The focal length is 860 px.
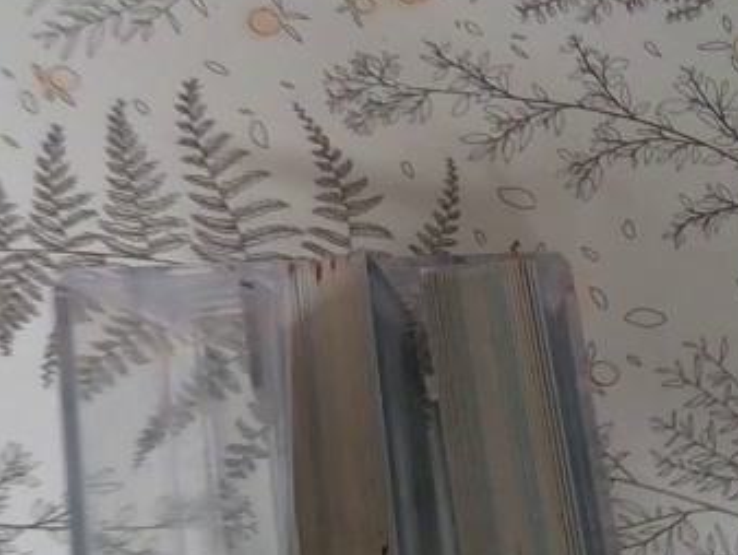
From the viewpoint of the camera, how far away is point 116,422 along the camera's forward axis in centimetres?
20.0

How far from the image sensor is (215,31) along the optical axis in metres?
0.235

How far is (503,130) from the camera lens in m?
0.238

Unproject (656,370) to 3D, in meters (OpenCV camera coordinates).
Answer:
(0.073, 0.024, 0.224)

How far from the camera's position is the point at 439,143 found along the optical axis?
0.234 meters

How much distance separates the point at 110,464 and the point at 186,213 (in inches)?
2.62

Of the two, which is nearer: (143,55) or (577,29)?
(143,55)

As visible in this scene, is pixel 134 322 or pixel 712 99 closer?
pixel 134 322

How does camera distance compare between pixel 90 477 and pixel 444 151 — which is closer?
pixel 90 477

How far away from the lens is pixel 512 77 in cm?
24.3

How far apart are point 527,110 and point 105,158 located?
0.113 metres

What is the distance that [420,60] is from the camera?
0.790 feet

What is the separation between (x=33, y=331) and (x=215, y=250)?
0.049m

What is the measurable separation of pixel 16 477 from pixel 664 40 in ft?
0.687

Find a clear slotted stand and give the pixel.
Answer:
(169, 466)

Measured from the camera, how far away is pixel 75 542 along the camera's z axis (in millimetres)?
190

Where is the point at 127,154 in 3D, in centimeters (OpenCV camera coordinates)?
(-6.3, -3.2, 22.1)

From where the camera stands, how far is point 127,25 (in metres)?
0.232
